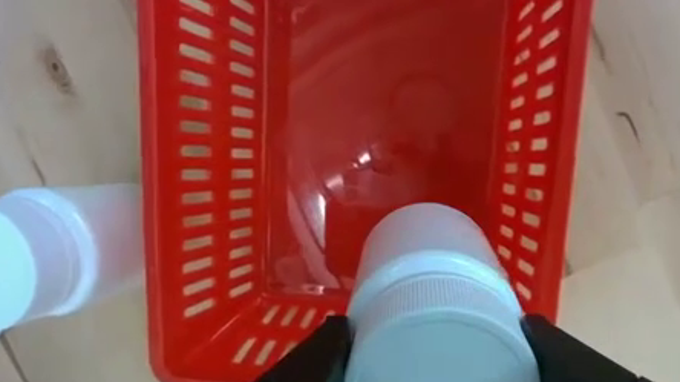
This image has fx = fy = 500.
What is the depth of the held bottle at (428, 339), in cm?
9.2
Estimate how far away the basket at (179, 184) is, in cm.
13.3
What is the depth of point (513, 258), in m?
0.157
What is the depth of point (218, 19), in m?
0.154
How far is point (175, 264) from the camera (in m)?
0.145
